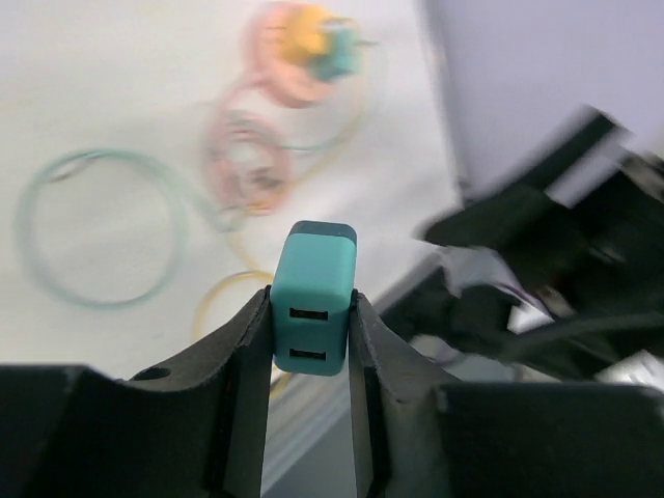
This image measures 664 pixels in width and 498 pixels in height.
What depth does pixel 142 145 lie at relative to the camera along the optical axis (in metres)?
0.343

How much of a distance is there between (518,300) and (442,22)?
1.600ft

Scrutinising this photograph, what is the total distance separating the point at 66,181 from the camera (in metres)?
0.304

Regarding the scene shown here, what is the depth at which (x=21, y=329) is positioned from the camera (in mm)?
286

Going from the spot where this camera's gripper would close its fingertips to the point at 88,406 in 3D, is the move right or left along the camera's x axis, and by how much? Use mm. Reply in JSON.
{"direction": "left", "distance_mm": 16}

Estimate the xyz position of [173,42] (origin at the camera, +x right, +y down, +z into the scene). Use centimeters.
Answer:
(-14.0, -18.8, 36.0)

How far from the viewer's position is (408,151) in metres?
0.614

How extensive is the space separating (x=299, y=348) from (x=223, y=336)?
0.043 metres

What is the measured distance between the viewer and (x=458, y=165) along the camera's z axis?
757 mm

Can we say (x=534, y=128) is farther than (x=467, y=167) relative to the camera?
No

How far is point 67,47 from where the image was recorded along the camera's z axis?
0.304 metres

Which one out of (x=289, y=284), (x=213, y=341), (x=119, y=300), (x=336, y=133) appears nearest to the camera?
(x=213, y=341)

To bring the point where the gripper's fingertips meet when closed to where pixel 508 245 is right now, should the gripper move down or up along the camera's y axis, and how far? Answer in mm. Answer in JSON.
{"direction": "up", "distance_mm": 22}

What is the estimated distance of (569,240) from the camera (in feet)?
0.767

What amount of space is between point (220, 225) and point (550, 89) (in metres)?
0.550

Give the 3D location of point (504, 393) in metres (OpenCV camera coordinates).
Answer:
(0.015, 0.012, 0.034)

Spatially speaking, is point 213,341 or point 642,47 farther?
point 642,47

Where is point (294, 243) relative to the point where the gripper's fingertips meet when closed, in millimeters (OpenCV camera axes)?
(-7, -21, -3)

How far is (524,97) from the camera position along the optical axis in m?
0.651

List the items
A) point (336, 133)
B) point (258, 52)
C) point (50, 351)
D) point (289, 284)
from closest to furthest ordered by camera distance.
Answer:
point (289, 284) → point (50, 351) → point (258, 52) → point (336, 133)

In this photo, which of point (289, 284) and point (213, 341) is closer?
point (213, 341)

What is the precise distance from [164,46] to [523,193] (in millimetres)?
321

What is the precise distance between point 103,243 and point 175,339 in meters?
0.105

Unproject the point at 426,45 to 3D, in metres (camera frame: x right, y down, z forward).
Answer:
(0.156, -0.333, 0.651)

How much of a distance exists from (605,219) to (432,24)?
1.973 feet

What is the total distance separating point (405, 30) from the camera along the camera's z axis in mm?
606

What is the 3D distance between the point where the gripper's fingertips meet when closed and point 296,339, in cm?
1.9
